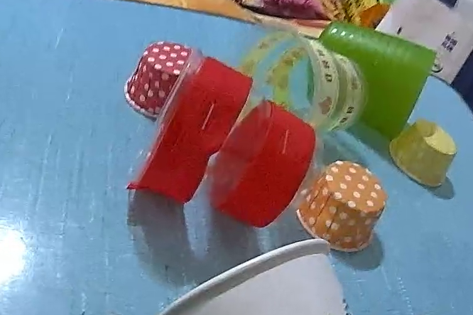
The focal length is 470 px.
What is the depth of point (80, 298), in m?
0.180
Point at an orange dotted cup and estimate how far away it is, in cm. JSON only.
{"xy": [340, 211], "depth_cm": 23.9}
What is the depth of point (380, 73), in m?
0.307
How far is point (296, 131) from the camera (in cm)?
20.8
